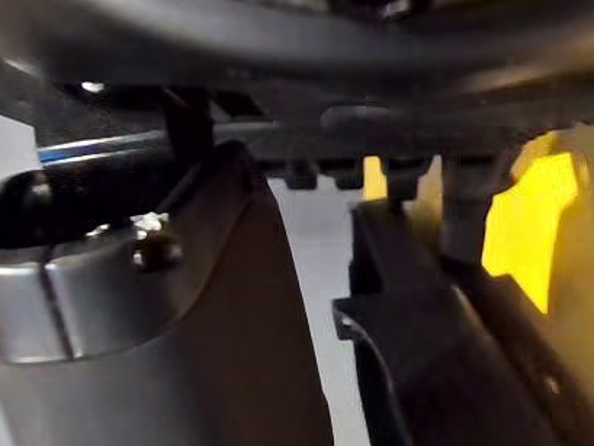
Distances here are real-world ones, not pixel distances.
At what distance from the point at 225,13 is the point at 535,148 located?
0.10 metres

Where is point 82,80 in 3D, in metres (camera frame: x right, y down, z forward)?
(-0.030, -0.020, 0.064)

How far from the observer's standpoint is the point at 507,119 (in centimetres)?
6.0

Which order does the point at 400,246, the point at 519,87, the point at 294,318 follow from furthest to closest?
the point at 400,246 → the point at 294,318 → the point at 519,87

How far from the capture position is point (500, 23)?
0.05 meters

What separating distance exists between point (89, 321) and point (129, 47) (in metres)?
0.03

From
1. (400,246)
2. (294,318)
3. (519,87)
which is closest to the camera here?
(519,87)

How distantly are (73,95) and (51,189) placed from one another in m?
0.01

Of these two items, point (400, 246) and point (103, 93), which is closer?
point (103, 93)

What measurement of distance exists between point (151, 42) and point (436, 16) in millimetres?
32

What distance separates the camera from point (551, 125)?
0.06 meters

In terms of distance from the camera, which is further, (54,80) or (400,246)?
(400,246)

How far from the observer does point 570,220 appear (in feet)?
0.35

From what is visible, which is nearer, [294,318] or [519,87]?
[519,87]

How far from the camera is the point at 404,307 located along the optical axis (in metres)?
0.12

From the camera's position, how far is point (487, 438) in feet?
0.28

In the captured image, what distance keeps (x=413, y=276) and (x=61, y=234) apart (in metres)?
0.10

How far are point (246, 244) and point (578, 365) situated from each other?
0.09 meters

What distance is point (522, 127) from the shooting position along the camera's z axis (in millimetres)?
63

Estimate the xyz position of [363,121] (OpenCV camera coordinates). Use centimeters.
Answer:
(1.0, -1.6, 6.7)

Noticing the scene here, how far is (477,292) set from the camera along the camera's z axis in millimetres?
131

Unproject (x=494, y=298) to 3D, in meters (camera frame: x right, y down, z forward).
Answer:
(0.059, 0.022, 0.126)

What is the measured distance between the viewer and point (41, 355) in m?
0.05
